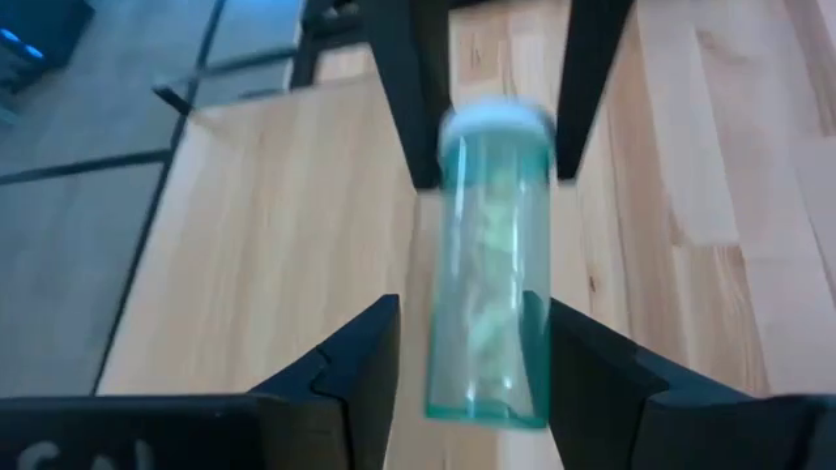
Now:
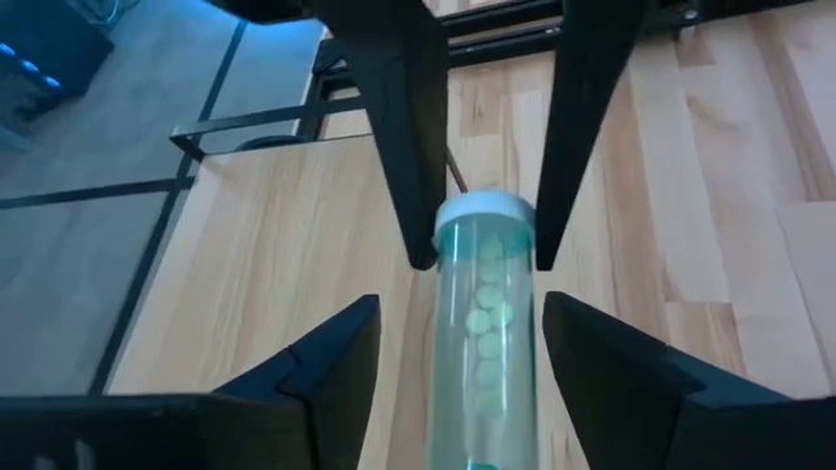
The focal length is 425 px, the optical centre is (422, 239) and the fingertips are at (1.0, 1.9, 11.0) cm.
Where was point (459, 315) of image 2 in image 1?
[464, 240]
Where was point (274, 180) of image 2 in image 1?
[266, 132]
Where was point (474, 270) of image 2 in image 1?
[483, 192]
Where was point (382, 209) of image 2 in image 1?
[378, 164]
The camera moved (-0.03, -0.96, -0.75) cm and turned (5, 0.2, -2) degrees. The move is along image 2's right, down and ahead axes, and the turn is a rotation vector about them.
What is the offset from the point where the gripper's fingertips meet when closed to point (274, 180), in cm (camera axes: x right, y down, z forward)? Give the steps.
In image 1: (266, 132)
Lens distortion: small
With the camera's turn undone = (266, 132) rotated by (-5, -0.2, 2) degrees = (270, 165)
Shift in y = 165 − 180 = -15 px
Pixels from centre = 165 − 239 = -74 px
Depth = (focal length × move down − pixels from centre × move ahead) ÷ shift = (425 × (-0.96) − (-74) × (-0.75)) ÷ (-15) = (-408 − 55.5) ÷ (-15) = -463.5 ÷ (-15) = 30.9 cm
Right of the camera = (x − centre x) × depth ÷ focal length = (274 − 422) × 30.9 ÷ 425 = -10.8 cm
Down from the camera = (y − centre y) × depth ÷ focal length = (180 − 239) × 30.9 ÷ 425 = -4.3 cm
Offset = (right, down, depth) − fingertips = (-10.8, -4.3, 30.9) − (1.0, 1.9, 11.0) = (-11.8, -6.2, 19.9) cm
Would closing now pinch that exact spot? no
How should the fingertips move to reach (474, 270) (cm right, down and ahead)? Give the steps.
In image 1: (483, 192)
Lens distortion: small
With the camera's turn undone = (483, 192) rotated by (-5, -0.2, 2) degrees = (482, 231)
Shift in y = 231 − 270 = -39 px
Pixels from centre = 231 − 239 = -8 px
Depth = (focal length × move down − pixels from centre × move ahead) ÷ shift = (425 × (-0.96) − (-8) × (-0.75)) ÷ (-39) = (-408 − 6) ÷ (-39) = -414 ÷ (-39) = 10.6 cm
Right of the camera = (x − centre x) × depth ÷ focal length = (474 − 422) × 10.6 ÷ 425 = 1.3 cm
Down from the camera = (y − centre y) × depth ÷ focal length = (270 − 239) × 10.6 ÷ 425 = 0.8 cm
Offset = (right, down, depth) − fingertips = (1.3, 0.8, 10.6) − (1.0, 1.9, 11.0) = (0.3, -1.1, -0.4) cm
Would closing now pinch that exact spot? maybe
